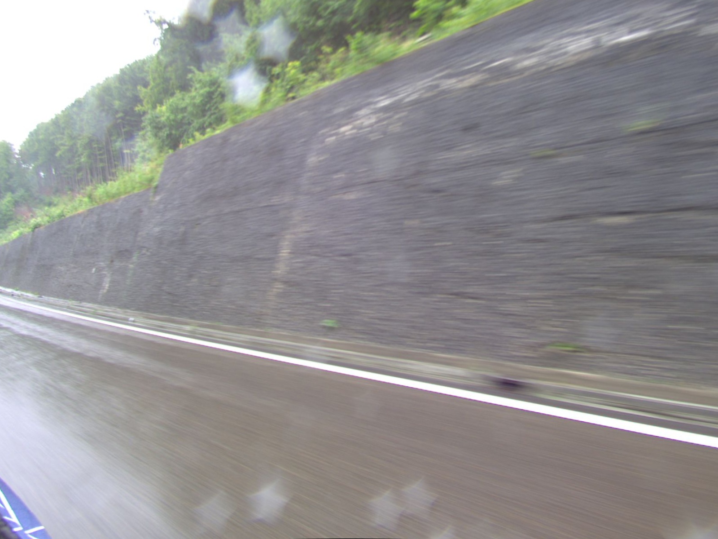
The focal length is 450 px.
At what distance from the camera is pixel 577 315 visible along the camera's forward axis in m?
6.30

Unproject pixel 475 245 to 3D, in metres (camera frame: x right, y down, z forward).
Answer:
(1.96, -0.39, 7.58)

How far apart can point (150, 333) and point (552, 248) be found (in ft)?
31.9

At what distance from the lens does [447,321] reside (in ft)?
25.0

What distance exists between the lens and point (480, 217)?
25.1 feet

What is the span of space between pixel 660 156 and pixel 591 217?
1.10m

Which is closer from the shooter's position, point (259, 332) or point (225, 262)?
point (259, 332)

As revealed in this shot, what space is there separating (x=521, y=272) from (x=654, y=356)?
2.08m

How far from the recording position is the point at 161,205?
17.3 meters

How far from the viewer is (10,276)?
132ft

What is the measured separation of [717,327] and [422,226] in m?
4.60

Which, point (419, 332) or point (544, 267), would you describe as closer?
point (544, 267)

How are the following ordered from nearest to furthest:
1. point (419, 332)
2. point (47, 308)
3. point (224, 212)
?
point (419, 332) → point (224, 212) → point (47, 308)

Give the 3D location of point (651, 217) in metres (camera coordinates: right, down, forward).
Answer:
(3.86, -0.67, 5.96)

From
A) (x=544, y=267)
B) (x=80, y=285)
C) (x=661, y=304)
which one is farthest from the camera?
(x=80, y=285)

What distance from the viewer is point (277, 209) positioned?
38.5ft

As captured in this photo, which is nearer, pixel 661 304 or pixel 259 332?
pixel 661 304

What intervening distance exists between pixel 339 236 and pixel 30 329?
9249mm

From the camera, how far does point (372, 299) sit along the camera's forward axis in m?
8.79

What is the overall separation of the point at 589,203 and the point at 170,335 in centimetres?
952

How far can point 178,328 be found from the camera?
12.0 m

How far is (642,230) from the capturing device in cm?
602

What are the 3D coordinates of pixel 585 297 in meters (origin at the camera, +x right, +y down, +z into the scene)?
(3.13, 0.38, 6.25)
